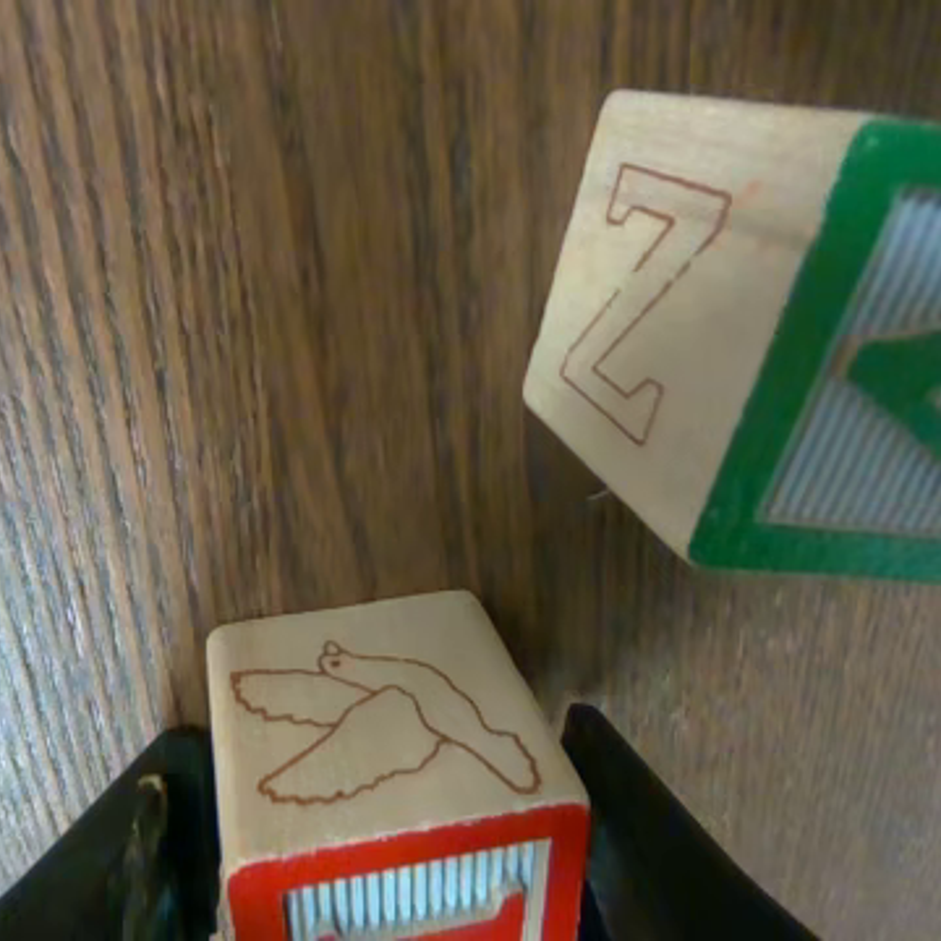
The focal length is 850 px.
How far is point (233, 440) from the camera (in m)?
0.082
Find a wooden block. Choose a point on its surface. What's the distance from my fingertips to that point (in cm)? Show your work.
Where the fingertips would meet: pixel (348, 772), depth ≈ 9.5 cm
Wooden block: pixel (398, 788), depth ≈ 7.1 cm
Ahead = object depth - fingertip depth = 7.1 - 9.5 = -2.4 cm
Right of the fingertips ≈ 0.4 cm
Down from the fingertips ≈ -0.7 cm
Straight-line distance = √(ahead² + right² + down²) = √((-2.4)² + 0.4² + (-0.7)²) = 2.5 cm
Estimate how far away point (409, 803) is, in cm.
6.9
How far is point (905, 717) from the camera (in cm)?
12.2
